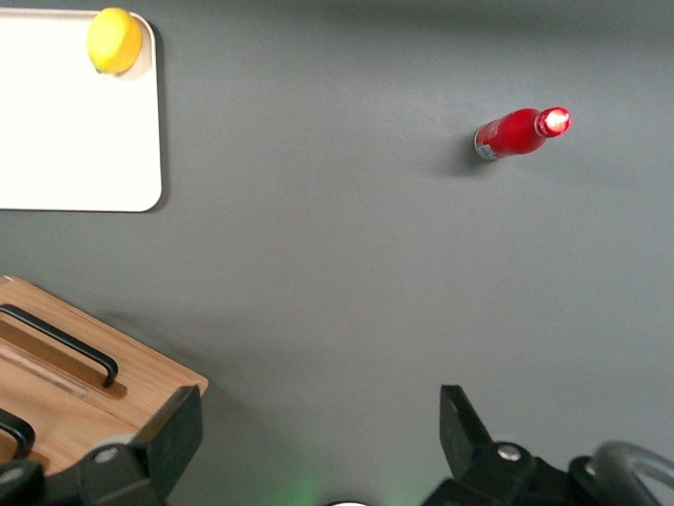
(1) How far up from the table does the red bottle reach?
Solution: approx. 6.1 inches
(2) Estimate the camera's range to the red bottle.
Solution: approx. 16.9 inches
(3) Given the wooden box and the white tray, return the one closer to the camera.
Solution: the wooden box
